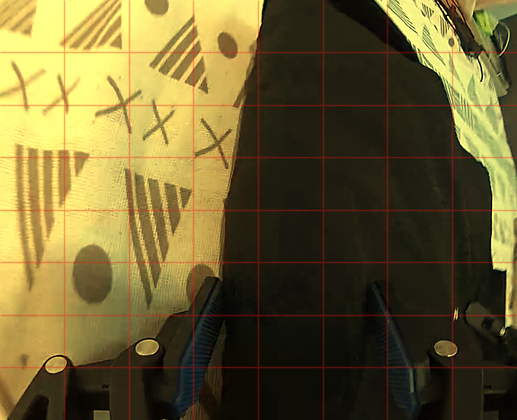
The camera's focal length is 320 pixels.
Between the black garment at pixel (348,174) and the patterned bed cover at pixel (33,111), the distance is 5.0 inches.
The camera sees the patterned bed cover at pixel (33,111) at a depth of 3.6 inches.
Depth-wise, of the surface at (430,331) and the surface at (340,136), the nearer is the surface at (430,331).
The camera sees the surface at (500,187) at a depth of 17.8 inches.
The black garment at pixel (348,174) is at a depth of 5.2 inches.
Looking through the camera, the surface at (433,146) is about 6.4 inches away.
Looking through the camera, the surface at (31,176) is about 3.5 inches away.
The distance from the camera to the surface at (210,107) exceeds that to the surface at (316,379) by 1.4 inches.
